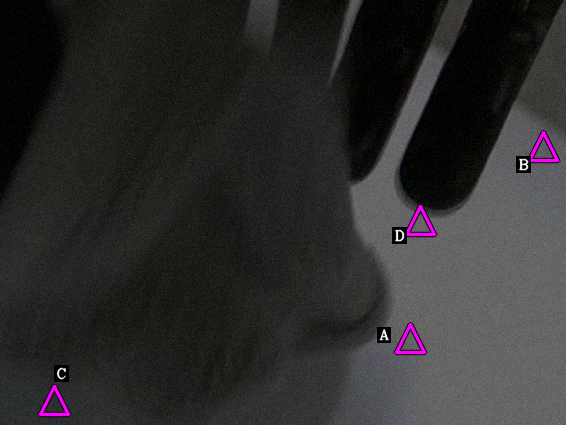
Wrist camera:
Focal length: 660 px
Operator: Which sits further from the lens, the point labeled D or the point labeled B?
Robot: The point labeled B.
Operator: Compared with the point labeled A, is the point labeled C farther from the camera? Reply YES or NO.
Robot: NO.
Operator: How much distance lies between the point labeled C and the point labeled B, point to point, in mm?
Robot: 503 mm.
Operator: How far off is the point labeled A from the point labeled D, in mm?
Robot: 109 mm.
